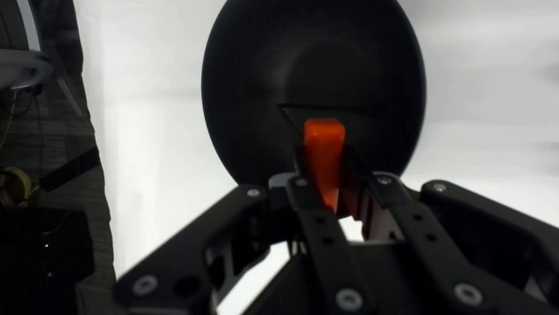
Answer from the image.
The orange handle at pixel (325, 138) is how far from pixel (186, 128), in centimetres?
23.8 centimetres

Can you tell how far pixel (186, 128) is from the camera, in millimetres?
358 millimetres

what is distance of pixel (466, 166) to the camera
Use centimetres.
27.3 centimetres

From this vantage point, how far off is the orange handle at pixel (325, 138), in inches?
6.3 inches

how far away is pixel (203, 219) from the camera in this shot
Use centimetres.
10.5 centimetres

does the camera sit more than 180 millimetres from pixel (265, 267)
yes

